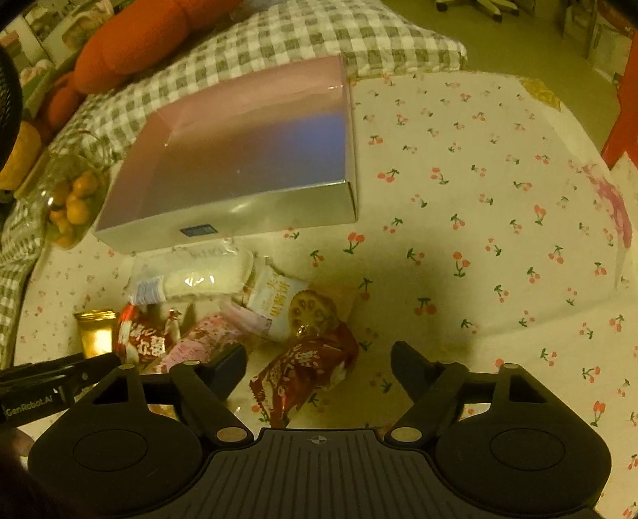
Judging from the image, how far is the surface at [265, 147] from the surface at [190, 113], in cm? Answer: 14.8 cm.
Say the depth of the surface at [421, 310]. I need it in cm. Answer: 18.2 cm.
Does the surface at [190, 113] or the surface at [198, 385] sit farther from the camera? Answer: The surface at [190, 113].
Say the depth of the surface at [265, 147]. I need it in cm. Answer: 27.8 cm.
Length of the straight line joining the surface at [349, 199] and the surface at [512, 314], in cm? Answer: 13.3 cm.
